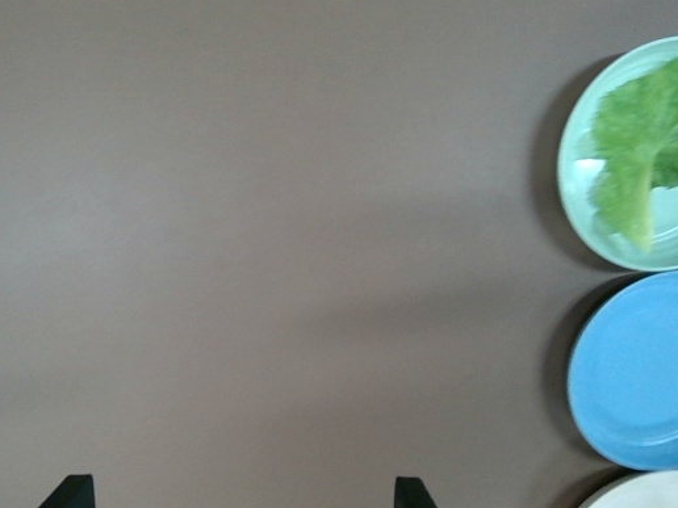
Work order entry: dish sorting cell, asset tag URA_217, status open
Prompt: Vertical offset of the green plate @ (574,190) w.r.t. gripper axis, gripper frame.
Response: Up 0.147 m

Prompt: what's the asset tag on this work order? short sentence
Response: The asset tag is URA_217.

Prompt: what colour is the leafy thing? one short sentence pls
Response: The leafy thing is bright green.

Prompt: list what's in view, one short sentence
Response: There are three round dishes at the right edge, one with a leafy piece on it, and two dark gripper tips at the bottom.

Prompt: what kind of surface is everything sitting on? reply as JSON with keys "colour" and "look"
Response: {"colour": "greyish brown", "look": "plain and smooth"}

